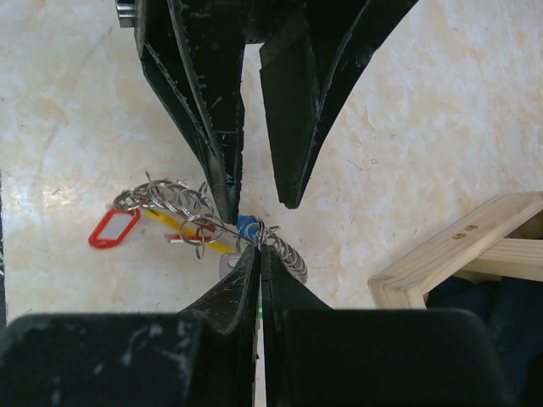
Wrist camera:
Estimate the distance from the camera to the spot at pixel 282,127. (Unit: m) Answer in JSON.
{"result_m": 0.146}

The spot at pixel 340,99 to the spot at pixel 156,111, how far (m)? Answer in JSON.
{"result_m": 0.178}

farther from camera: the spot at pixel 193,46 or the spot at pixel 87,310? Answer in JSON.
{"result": "spot at pixel 87,310"}

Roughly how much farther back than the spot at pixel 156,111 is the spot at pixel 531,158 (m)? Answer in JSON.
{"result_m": 0.197}

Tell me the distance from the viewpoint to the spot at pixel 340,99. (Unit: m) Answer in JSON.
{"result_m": 0.121}

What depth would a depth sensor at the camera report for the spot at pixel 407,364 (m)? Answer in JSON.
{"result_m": 0.031}

